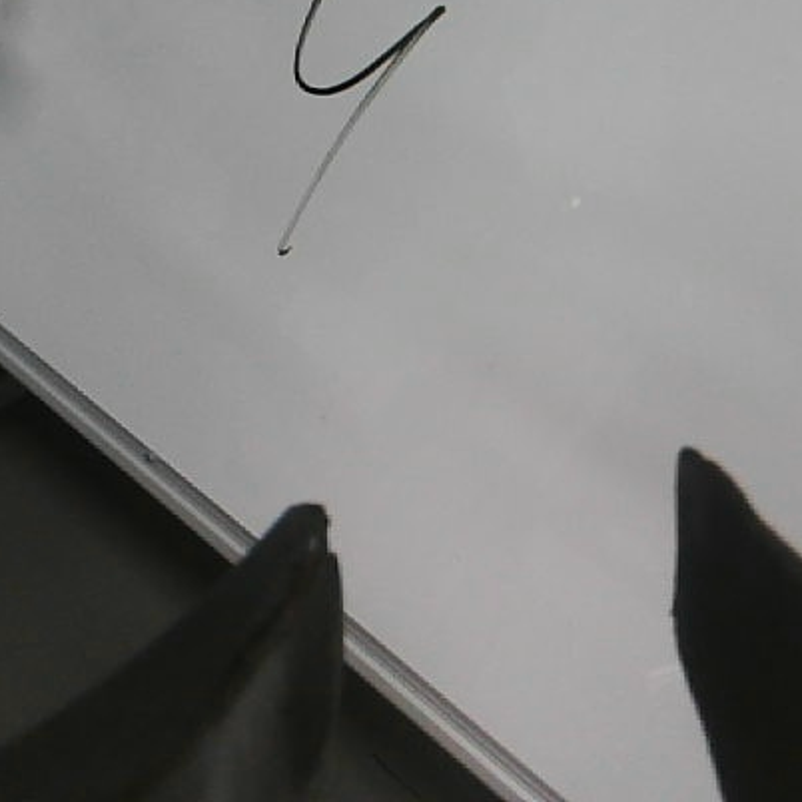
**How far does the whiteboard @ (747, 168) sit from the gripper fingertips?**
~25.6 centimetres.

